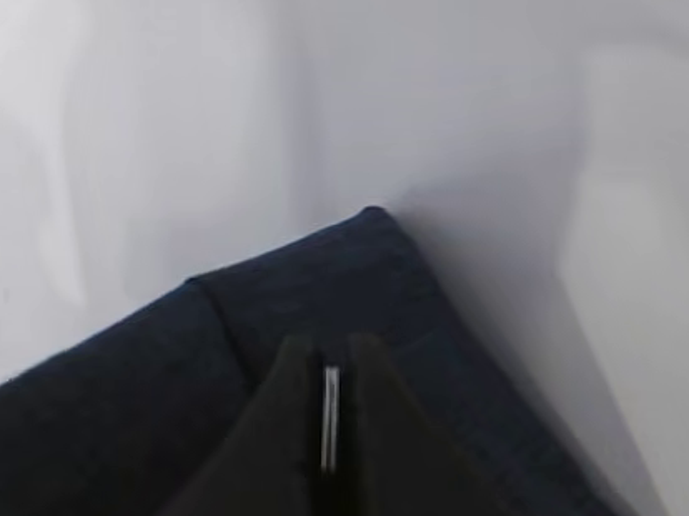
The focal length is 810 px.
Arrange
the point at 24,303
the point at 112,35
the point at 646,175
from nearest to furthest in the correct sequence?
the point at 646,175
the point at 112,35
the point at 24,303

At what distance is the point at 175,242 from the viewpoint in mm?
312

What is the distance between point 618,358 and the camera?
0.177 meters

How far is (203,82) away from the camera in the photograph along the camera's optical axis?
11.22 inches

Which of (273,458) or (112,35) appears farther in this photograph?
(112,35)

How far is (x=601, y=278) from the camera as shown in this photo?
0.580 feet

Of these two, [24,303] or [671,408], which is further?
[24,303]

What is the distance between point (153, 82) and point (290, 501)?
25.8 cm

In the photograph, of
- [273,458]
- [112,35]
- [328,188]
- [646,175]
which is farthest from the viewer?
[112,35]

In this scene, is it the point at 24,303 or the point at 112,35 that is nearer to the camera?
the point at 112,35

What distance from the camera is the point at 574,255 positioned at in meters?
0.180

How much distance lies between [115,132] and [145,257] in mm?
54

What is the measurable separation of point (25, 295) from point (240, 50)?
22.6 cm

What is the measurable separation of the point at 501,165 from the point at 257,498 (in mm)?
131

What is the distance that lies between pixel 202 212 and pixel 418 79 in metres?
0.116

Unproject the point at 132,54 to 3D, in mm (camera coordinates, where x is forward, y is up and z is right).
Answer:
(319, 81, -84)

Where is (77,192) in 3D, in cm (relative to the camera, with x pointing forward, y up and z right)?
(36.9, 3.0, -12.1)

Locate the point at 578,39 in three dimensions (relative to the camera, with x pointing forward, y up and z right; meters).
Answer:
(0.172, 0.046, 0.049)

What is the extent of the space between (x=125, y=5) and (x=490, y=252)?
0.648ft

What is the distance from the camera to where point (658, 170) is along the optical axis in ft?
0.536

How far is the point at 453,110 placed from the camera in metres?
0.200

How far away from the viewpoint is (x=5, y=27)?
40.3 cm

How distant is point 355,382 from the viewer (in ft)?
0.333
